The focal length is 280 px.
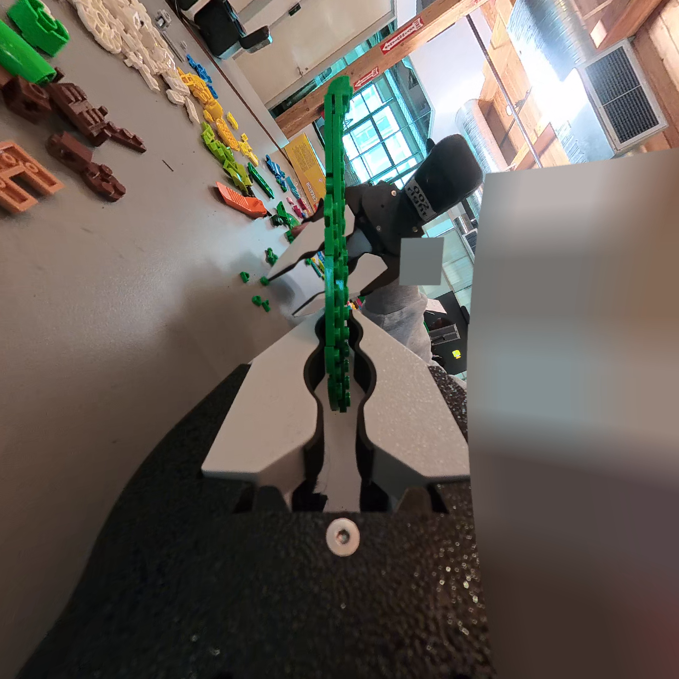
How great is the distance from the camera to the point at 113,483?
83mm

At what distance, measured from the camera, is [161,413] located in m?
0.105

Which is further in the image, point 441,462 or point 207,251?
point 207,251

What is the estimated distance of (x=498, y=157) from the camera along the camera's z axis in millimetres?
4340

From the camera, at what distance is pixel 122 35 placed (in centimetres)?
18.8

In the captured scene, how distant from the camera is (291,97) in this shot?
14.903ft

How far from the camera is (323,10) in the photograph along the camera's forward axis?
3.599 meters

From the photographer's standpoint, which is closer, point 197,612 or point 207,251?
point 197,612

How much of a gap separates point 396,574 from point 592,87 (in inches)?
126.45

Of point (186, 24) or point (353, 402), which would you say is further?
point (186, 24)

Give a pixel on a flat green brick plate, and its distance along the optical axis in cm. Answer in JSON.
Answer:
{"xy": [335, 235], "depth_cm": 10.5}

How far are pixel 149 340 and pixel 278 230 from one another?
10.62 inches

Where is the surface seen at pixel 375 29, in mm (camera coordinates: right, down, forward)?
(507, -4424, 4061)

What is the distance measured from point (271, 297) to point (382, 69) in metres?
4.210

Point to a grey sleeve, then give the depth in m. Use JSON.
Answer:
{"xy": [400, 316], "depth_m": 0.360}

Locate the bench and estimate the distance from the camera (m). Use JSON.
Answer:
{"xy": [92, 312], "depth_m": 0.098}

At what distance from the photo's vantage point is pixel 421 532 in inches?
1.98

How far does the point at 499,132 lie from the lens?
15.756 feet

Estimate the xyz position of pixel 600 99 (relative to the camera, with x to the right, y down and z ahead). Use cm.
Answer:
(185.1, -170.3, 202.1)

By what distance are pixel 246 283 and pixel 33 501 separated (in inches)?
6.58
